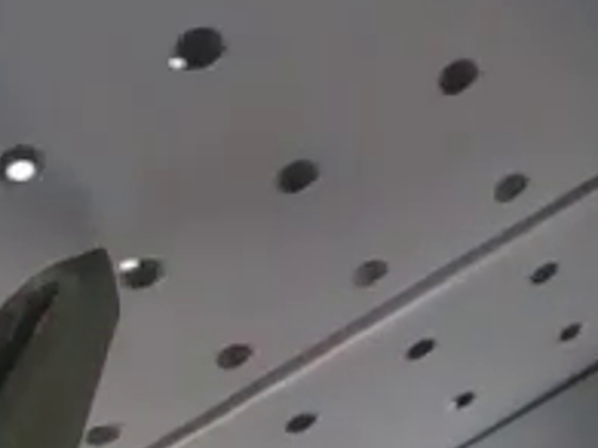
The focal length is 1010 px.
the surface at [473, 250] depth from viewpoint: 0.16m.
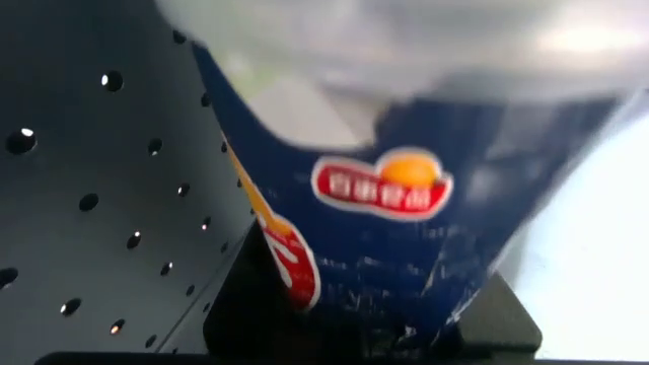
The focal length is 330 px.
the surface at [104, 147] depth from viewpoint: 0.09m.
